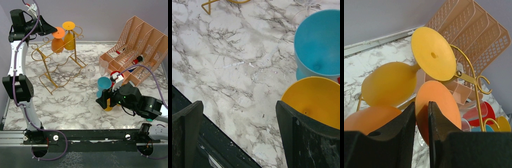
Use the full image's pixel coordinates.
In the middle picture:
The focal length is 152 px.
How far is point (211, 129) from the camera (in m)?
0.388
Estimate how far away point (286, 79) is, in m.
0.352
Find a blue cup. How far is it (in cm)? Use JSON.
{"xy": [330, 42], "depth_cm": 23.4}
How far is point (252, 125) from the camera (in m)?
0.357
